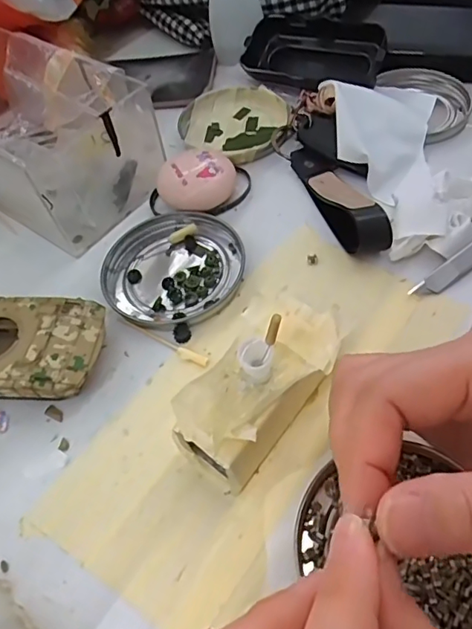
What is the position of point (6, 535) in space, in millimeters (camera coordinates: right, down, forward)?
(-94, 90, 240)

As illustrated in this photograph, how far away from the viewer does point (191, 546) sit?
22.7 cm

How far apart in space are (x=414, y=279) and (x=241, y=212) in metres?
0.115

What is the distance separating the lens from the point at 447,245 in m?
0.276

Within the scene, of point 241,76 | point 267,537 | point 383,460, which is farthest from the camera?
point 241,76

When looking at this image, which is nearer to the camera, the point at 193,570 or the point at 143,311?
the point at 193,570

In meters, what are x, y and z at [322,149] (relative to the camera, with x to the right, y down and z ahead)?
(0.056, -0.109, 0.332)

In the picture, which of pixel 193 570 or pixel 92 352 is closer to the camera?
pixel 193 570

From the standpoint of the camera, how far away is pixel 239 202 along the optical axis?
1.093 ft

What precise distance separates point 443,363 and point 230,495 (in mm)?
115

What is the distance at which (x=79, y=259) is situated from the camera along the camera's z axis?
0.323 m

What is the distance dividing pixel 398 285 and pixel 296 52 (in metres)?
0.233

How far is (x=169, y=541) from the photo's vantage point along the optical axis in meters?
0.229

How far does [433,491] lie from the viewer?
142 mm

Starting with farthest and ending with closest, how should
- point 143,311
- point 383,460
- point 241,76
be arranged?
point 241,76, point 143,311, point 383,460

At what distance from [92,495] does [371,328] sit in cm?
15.1

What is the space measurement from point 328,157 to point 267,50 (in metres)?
0.137

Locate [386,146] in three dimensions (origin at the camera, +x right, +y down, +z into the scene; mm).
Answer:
(98, -110, 327)

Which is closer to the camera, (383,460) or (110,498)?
(383,460)

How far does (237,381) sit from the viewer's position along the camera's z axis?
0.226 meters

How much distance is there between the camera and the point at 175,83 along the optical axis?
0.405m

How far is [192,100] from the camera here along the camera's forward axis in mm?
390

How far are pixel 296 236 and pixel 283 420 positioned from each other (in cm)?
11.6
